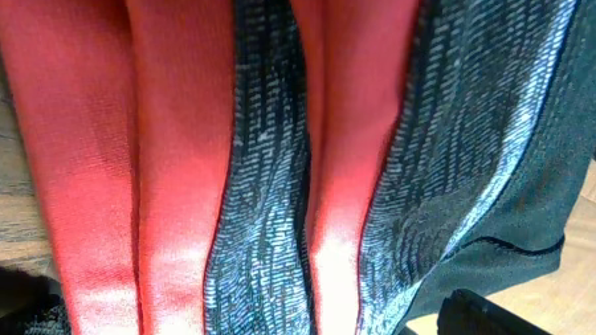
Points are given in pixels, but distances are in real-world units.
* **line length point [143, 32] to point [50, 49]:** 1.3 cm
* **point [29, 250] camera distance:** 7.6 cm
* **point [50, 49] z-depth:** 5.6 cm
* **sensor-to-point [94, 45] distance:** 5.8 cm
